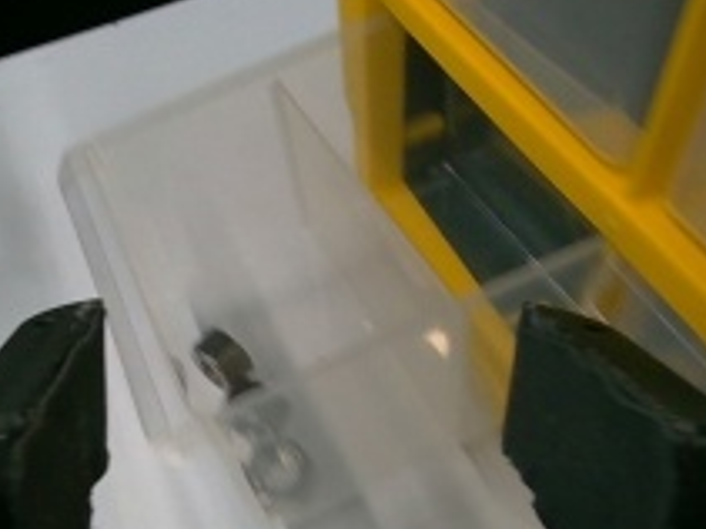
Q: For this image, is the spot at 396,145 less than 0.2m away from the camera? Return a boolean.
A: False
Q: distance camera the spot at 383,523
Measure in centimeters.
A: Around 24.5cm
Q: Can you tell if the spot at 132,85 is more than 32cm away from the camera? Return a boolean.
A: True
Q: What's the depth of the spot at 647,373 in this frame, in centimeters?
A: Around 8.5cm
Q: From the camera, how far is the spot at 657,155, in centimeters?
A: Around 16.0cm
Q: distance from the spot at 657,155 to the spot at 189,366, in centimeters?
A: Around 19.2cm
